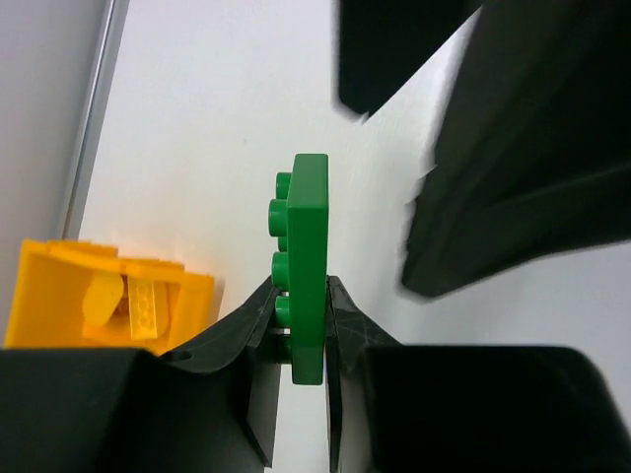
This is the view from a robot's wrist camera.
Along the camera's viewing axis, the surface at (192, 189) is 39.0 cm out.
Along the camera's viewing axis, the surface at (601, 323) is 27.9 cm out.
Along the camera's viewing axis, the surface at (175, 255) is 39.6 cm out.
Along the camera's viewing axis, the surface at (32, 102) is 40.7 cm out.
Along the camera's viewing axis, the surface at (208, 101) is 38.4 cm out.
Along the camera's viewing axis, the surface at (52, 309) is 38.9 cm out.
